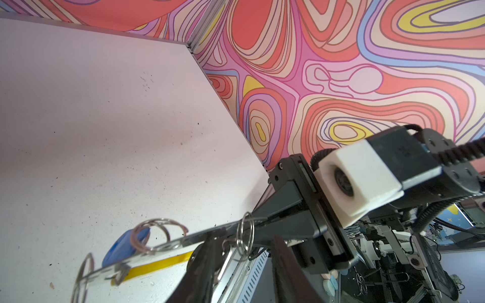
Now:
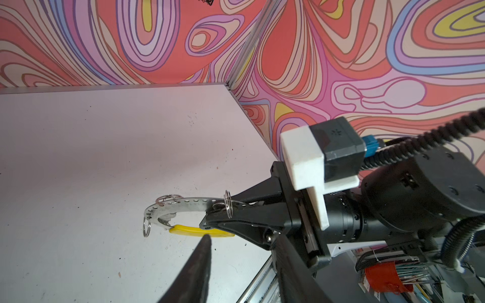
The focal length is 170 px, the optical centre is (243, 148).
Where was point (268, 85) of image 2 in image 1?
[238, 54]
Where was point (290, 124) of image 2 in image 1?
[259, 101]
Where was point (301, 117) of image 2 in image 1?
[271, 94]
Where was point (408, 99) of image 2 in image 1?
[368, 86]
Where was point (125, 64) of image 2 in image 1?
out of view
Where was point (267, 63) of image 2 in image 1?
[238, 28]
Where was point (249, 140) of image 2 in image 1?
[216, 114]
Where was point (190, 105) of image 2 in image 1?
[143, 64]
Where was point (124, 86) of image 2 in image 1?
[34, 18]
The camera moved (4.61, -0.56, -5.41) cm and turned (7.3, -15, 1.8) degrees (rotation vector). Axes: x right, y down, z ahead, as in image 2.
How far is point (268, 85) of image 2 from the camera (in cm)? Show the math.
Same point in image 1: (238, 54)
Lens distortion: small, but non-square pixels can throw off triangulation
Depth by eye ≈ 83.2 cm
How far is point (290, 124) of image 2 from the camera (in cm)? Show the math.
Same point in image 1: (259, 101)
Lens distortion: small
With the camera's turn undone = (259, 101) rotated by (-7.3, 15, -1.8) degrees = (304, 120)
Disparity in x = 304 − 290 = 14 px
Pixels from centre = 304 − 243 = 61 px
Depth = (focal length × move right − pixels from centre × move ahead) / disparity = (170 × 4.61 − 61 × (-5.41)) / 14 = (783.7 − (-330.01)) / 14 = 1113.71 / 14 = 79.6 cm
